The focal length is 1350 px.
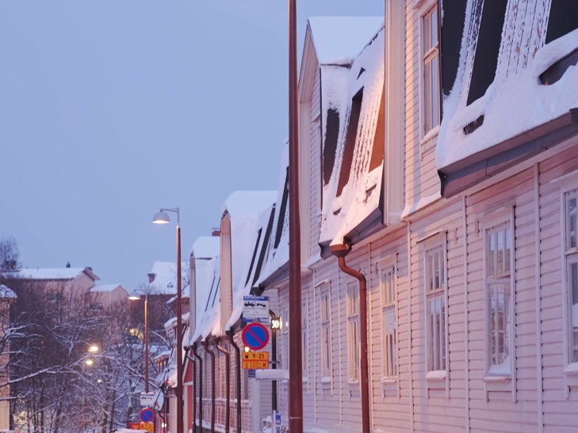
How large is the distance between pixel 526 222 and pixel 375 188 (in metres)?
6.30

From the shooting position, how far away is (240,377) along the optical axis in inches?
1574

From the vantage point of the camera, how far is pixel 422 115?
1770 cm

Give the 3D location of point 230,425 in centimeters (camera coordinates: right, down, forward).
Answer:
(-192, 685, 4414)

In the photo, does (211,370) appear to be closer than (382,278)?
No

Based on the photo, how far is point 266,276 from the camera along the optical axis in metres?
32.3

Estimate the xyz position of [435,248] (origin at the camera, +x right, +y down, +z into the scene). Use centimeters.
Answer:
(191, 41, 1753)

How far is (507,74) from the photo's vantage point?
515 inches

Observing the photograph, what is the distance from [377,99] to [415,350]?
14.1 ft

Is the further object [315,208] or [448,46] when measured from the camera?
[315,208]

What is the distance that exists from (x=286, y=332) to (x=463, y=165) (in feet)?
61.4

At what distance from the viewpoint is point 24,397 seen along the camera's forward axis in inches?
3045

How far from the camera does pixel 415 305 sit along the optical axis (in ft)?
61.1

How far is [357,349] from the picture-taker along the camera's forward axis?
23352 mm

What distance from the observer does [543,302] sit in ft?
42.6

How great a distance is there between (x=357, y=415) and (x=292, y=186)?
18.7 feet

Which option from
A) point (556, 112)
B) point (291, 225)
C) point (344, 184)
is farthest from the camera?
point (344, 184)

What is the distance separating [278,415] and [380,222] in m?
12.5

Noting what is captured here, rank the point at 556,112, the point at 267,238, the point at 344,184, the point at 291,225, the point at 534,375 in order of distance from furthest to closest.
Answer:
the point at 267,238, the point at 344,184, the point at 291,225, the point at 534,375, the point at 556,112

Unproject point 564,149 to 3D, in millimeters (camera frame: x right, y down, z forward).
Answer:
(2517, -615, 12260)

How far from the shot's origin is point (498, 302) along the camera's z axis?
14.6 metres

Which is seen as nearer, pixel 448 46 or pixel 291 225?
pixel 448 46

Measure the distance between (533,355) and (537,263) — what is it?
0.92 metres
